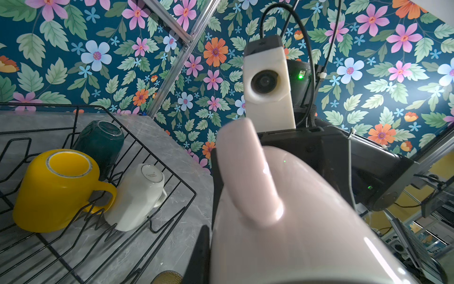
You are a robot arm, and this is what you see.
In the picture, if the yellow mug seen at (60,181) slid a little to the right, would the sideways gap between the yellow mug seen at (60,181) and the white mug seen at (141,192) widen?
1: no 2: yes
1: no
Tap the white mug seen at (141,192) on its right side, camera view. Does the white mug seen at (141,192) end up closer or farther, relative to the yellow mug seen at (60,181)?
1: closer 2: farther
1: closer
